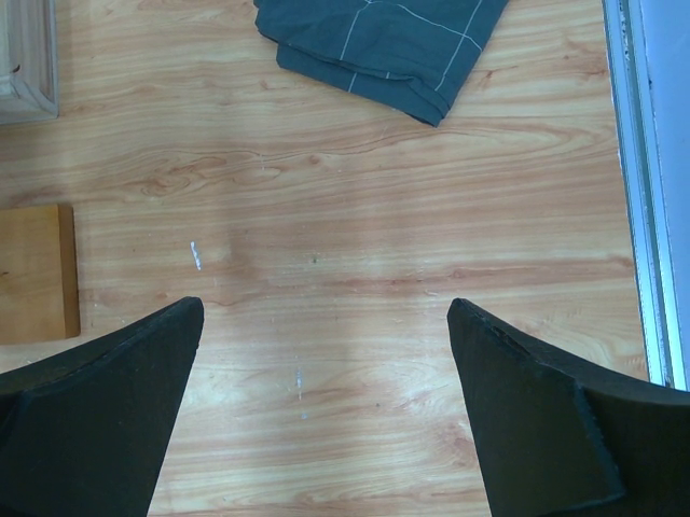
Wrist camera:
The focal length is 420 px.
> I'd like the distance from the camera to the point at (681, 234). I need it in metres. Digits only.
0.363
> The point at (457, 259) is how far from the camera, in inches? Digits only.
14.2
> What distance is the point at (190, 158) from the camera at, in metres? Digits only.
0.382
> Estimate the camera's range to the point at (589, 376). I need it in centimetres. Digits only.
8.0
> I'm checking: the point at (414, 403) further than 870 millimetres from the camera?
nope
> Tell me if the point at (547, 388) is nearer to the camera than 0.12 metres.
yep
